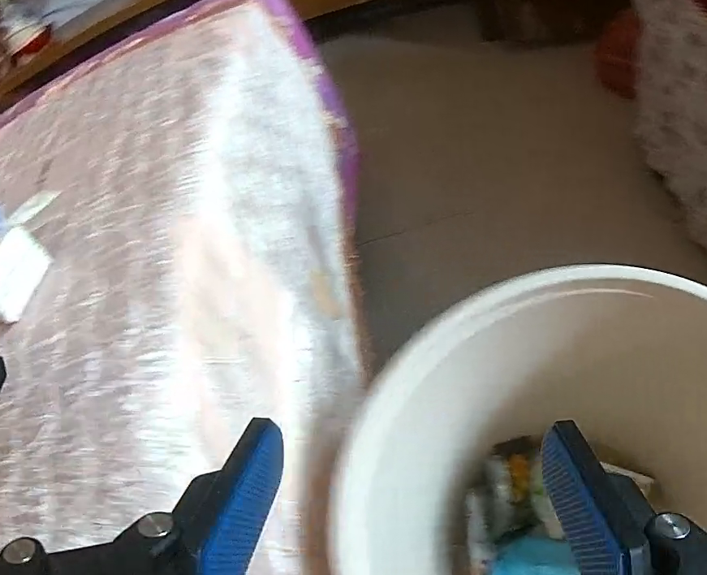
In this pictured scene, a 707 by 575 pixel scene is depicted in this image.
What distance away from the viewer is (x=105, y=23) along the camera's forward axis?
1.18 m

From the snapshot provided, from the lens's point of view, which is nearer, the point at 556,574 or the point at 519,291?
the point at 519,291

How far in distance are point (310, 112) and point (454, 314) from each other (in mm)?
375

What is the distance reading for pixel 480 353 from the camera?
0.932ft

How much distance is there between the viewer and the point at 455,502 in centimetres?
38.0

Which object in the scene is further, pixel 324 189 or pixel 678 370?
pixel 324 189

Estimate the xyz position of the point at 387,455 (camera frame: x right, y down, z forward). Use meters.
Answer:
(0.017, 0.089, 0.254)

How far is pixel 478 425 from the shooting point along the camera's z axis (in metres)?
0.35

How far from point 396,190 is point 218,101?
1.975 feet

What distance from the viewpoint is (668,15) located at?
0.49m

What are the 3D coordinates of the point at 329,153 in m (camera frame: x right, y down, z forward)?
(-0.031, -0.162, 0.594)

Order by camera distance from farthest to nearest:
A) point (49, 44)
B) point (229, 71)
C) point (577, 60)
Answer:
point (49, 44) → point (577, 60) → point (229, 71)

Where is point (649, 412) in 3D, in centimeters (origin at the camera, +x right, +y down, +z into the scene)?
(21.0, 9.0, 30.4)

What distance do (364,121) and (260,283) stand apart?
89.5 centimetres

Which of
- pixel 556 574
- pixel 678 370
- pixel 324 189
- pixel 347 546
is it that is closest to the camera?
pixel 347 546

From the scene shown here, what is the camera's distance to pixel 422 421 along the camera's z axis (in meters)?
0.28

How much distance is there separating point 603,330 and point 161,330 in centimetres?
24.7

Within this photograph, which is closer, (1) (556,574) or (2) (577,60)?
(1) (556,574)

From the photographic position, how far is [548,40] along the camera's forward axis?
110.3cm

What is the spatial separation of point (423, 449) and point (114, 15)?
56.83 inches

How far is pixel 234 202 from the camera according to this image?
29.9cm

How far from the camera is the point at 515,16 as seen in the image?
1062 millimetres
